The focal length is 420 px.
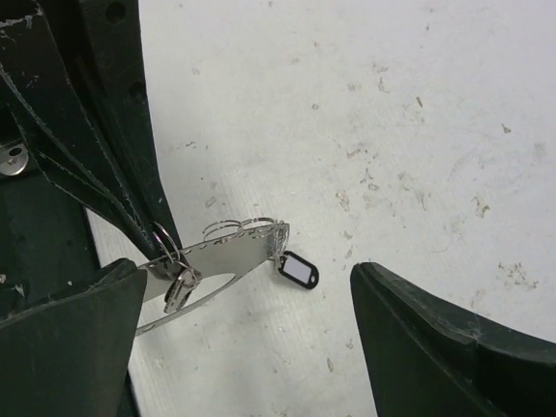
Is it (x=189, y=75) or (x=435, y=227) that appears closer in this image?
(x=435, y=227)

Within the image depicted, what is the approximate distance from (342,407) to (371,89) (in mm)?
305

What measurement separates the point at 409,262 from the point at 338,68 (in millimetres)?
212

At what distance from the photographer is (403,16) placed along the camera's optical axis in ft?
1.56

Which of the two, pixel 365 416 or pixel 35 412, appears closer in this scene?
pixel 35 412

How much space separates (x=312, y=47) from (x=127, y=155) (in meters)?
0.33

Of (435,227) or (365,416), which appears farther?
(435,227)

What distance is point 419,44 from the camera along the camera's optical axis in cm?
46.7

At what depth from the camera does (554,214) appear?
41.6 cm

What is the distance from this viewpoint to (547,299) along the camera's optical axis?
1.273 feet

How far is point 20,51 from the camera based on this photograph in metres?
0.13

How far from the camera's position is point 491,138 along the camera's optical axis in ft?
1.43

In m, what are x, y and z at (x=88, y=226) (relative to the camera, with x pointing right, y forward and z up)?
(-0.170, 0.367, -0.016)

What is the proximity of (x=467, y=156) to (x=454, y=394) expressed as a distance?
0.39 m

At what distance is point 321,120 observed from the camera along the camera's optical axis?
0.42 metres

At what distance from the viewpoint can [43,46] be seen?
0.447ft

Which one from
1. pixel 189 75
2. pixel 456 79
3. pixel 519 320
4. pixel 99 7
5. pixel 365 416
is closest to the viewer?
pixel 99 7

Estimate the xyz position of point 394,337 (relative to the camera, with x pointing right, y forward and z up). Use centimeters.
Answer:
(2.9, 10.7, -3.3)

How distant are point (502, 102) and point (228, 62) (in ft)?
0.95

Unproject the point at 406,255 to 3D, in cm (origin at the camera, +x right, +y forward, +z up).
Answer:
(11.6, 38.7, -4.3)

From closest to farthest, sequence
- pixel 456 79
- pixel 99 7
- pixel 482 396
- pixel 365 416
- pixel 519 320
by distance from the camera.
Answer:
pixel 482 396
pixel 99 7
pixel 365 416
pixel 519 320
pixel 456 79

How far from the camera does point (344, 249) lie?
1.256ft

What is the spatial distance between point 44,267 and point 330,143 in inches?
11.17
